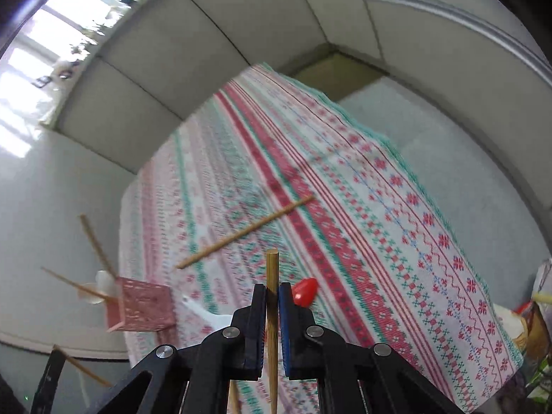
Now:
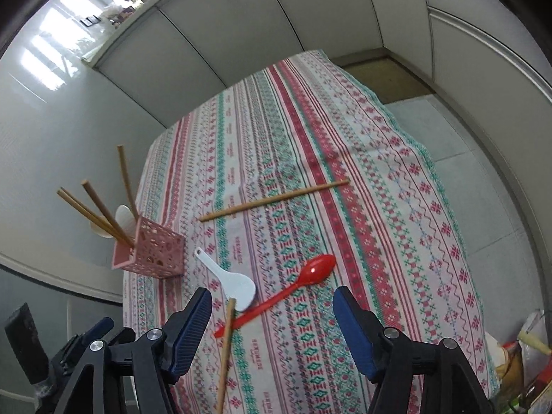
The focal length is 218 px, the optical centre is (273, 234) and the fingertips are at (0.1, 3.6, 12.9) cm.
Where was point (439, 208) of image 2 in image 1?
[416, 198]
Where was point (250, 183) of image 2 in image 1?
[217, 220]
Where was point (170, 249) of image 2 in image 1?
[158, 302]
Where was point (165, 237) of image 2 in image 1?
[150, 292]
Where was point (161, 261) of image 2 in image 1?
[152, 316]
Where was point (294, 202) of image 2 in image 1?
[264, 230]
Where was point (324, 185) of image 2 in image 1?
[289, 206]
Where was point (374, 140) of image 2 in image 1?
[331, 144]
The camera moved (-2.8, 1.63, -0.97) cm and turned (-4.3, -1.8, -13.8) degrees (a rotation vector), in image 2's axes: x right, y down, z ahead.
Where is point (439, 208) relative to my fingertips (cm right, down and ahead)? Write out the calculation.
Match in image 1: (416, 198)
Lens distortion: too large to triangulate
Estimated depth ≈ 20.3 cm
Right of the camera ≈ 19.9 cm
Down from the camera ≈ -3.1 cm
From the fingertips = (right, down, depth) − fingertips = (19.9, -3.1, 20.3) − (0.1, 3.6, 12.9) = (19.8, -6.7, 7.4) cm
If I closed now, would that point be between the fingertips? no
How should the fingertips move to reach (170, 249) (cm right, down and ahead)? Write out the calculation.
Match in image 1: (158, 302)
Lens distortion: too large to triangulate
Estimated depth ≈ 32.3 cm
Right of the camera ≈ -16.6 cm
Down from the camera ≈ 2.4 cm
From the fingertips = (right, down, depth) − fingertips = (-16.6, 2.4, 32.3) − (0.1, 3.6, 12.9) = (-16.7, -1.2, 19.4) cm
If I closed now, would that point be between the fingertips? no
